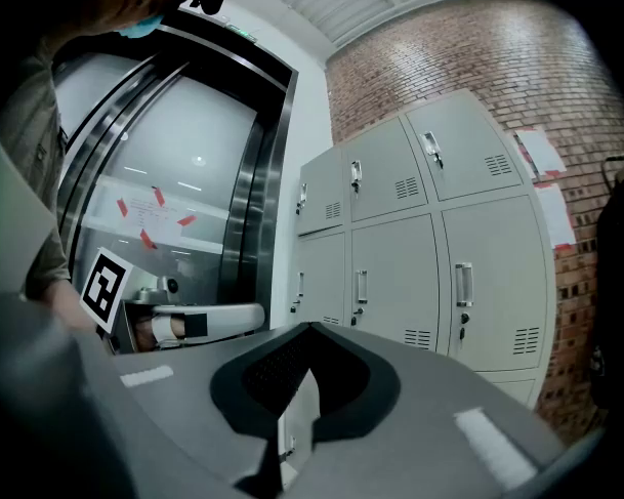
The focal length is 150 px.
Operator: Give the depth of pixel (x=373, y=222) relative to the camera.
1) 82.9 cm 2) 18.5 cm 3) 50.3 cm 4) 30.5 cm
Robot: 3
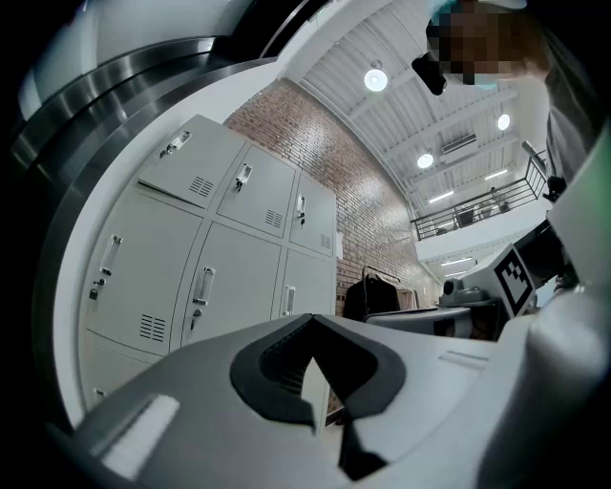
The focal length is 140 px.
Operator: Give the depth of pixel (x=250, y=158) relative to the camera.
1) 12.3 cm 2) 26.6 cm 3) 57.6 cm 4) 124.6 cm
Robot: 3
